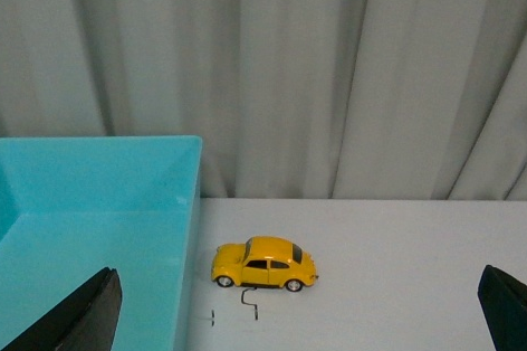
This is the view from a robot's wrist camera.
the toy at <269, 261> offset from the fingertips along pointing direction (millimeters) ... 259
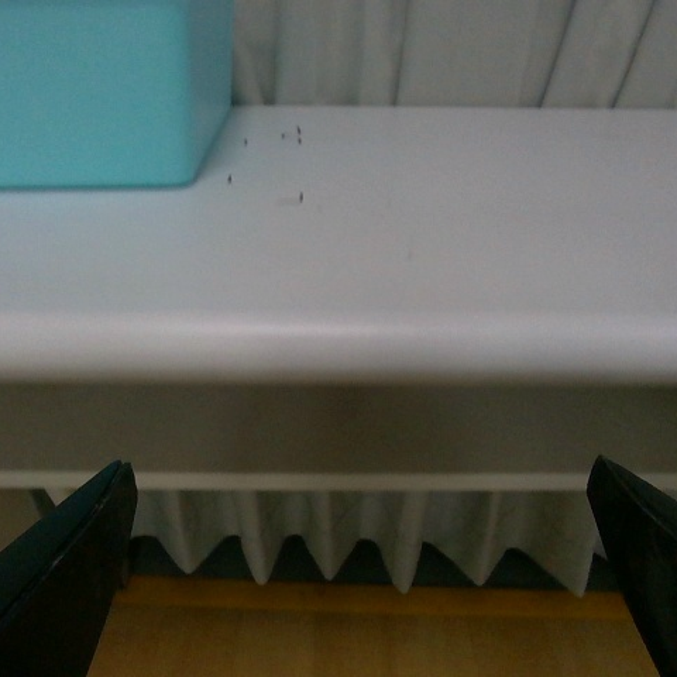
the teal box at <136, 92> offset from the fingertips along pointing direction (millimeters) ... 273
